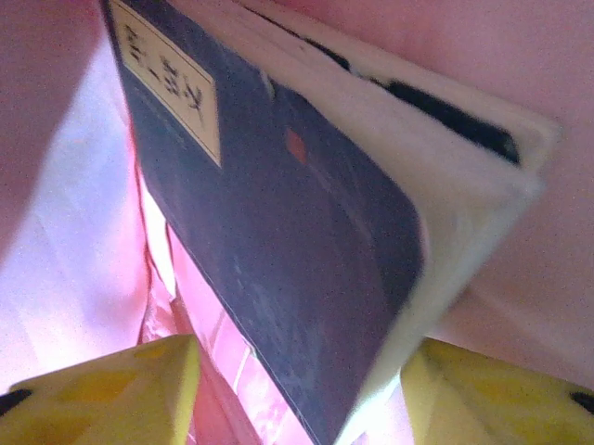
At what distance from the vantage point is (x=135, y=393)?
0.207 ft

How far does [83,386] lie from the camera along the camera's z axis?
0.066 metres

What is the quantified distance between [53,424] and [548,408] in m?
0.080

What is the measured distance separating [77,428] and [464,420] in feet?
0.212

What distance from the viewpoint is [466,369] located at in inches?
2.75

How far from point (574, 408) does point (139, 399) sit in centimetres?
7.2

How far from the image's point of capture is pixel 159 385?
70 mm

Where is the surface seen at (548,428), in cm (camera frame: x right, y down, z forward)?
(3.9, 3.2, 5.6)

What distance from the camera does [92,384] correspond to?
0.221ft

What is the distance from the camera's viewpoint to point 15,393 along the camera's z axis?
2.52 inches

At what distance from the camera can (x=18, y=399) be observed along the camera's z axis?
62 mm

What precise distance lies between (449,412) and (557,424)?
1.7 centimetres

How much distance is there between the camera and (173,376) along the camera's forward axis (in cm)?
7.7

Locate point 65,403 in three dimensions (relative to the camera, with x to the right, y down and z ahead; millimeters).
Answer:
(-40, 31, 62)

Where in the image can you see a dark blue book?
(279, 233)
